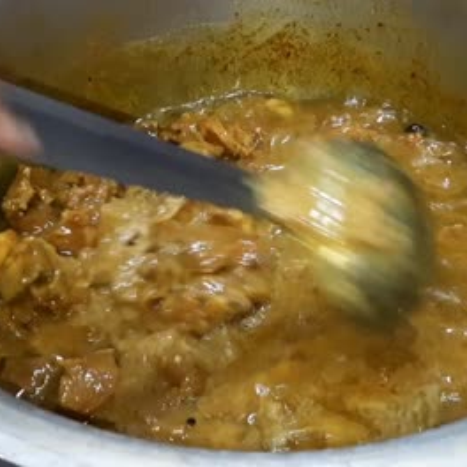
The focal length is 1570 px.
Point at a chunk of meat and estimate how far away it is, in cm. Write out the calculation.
Pixel: (57, 206)
Edges: (4, 200), (99, 209)
Span in pixels = √((99 − 4)² + (209 − 200)²) = 95 px
Physical span ≈ 5.8 cm
Distance = focal length × physical span ÷ span in pixels = 1570 × 5.8 ÷ 95 = 95.9 cm
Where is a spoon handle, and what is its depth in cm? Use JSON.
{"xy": [92, 145], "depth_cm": 75.1}
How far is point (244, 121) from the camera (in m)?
1.01
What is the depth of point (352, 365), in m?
0.85
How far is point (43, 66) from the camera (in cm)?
97.4
